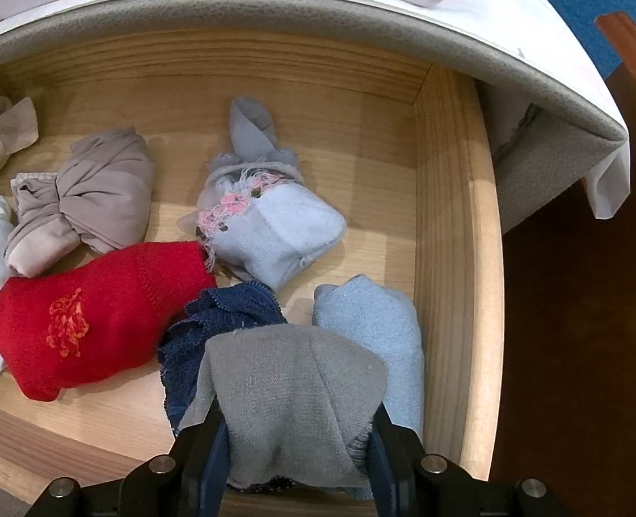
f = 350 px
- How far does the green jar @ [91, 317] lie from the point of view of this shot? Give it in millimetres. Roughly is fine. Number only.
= Not in this picture
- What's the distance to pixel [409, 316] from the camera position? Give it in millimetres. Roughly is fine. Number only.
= 154
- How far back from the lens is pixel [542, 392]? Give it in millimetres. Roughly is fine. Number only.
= 233
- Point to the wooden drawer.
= [458, 264]
